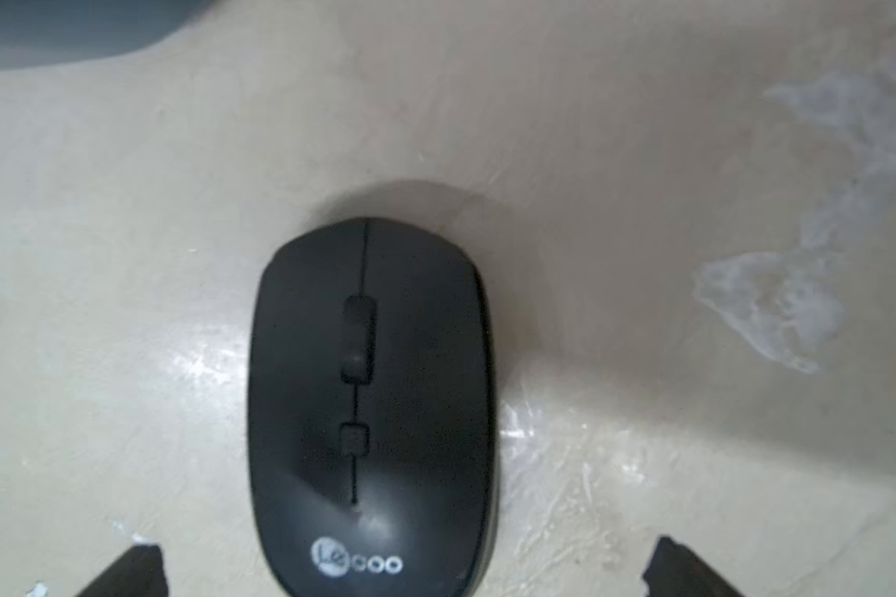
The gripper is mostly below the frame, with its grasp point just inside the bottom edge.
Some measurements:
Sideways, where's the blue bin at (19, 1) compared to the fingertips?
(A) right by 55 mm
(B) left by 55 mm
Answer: (B) left by 55 mm
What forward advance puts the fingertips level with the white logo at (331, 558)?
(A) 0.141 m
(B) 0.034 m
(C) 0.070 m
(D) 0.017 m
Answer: (D) 0.017 m
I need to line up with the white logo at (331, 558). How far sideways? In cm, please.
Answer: Left by 1.7 cm.
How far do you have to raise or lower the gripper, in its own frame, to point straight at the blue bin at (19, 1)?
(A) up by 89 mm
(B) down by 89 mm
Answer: (A) up by 89 mm
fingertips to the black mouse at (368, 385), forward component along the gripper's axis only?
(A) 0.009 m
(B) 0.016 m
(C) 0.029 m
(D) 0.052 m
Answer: (C) 0.029 m
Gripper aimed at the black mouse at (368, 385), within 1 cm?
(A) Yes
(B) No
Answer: (B) No
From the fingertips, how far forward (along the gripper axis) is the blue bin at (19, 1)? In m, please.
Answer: 0.021 m.
